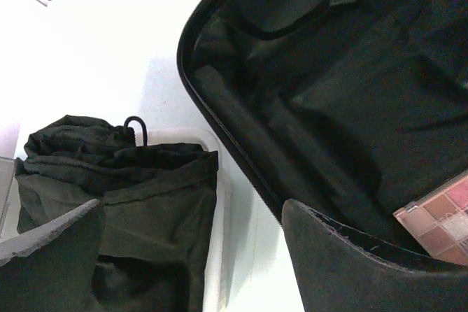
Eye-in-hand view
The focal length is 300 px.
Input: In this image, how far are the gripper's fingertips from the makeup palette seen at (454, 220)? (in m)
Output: Close to 0.239 meters.
